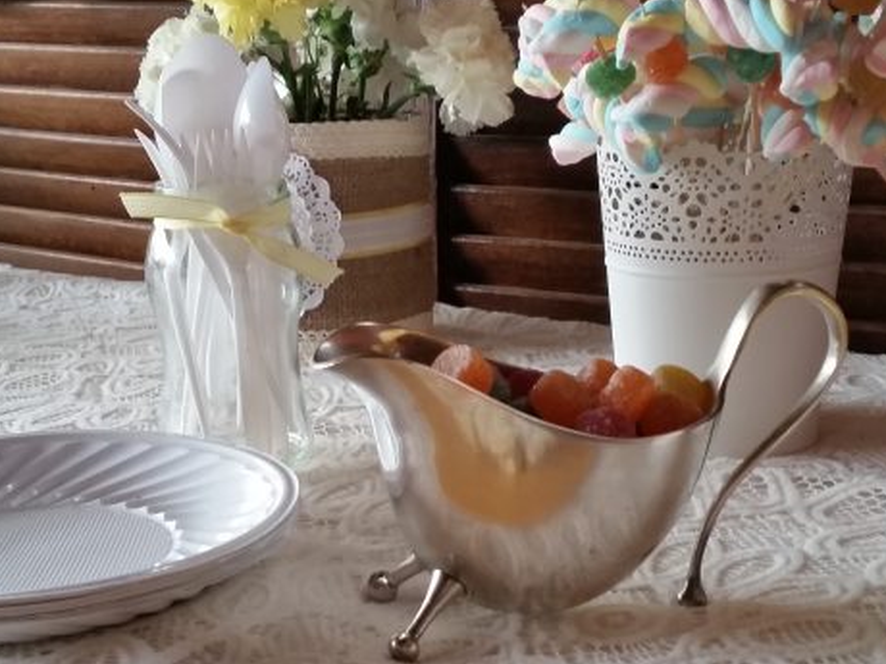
Question: how wide is the white lace cup located at (x=717, y=270), more than 80 millimeters?
Answer: yes

Question: What is the direct line distance between the white lace cup located at (x=717, y=270) and the silver gravy boat located at (x=540, y=476) in millimeters?
Answer: 225

Question: I'm trying to figure out if the white lace cup located at (x=717, y=270) or the silver gravy boat is closer to the camera. Which?
Answer: silver gravy boat

